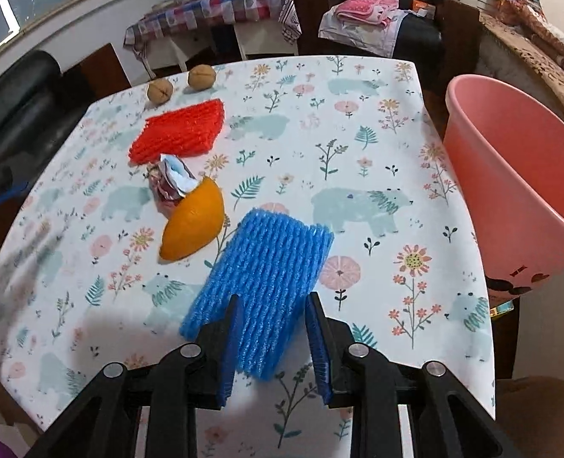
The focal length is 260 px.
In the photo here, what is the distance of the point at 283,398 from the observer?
107 millimetres

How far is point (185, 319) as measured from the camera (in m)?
0.135

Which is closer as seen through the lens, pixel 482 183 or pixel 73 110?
pixel 482 183

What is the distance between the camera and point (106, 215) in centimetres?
19.4

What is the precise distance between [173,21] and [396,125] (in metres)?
1.786

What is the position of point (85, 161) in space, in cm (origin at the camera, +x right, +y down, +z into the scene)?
(-24.8, -8.7, 25.6)

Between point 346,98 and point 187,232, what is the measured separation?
0.659ft

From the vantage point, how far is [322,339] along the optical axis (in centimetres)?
8.5

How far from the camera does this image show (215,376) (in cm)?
6.6

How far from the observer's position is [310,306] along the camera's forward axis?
10.8 centimetres

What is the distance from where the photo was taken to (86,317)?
0.141 meters

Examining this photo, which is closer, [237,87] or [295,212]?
[295,212]

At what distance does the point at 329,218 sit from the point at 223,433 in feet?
0.451

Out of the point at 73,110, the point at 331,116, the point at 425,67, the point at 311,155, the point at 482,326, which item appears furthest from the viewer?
the point at 425,67

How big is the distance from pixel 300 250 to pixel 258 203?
51 mm

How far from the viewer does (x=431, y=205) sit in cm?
15.2

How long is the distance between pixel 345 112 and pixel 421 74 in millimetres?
1195

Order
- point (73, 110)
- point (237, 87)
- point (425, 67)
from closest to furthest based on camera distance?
1. point (237, 87)
2. point (73, 110)
3. point (425, 67)

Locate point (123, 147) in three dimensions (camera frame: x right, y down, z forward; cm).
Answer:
(-18.2, -9.6, 25.2)

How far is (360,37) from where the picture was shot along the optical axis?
0.941m

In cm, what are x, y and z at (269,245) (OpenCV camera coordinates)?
(-0.7, 0.9, 14.7)

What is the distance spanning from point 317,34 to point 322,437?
1.473 meters

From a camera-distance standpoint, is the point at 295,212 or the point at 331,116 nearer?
the point at 295,212
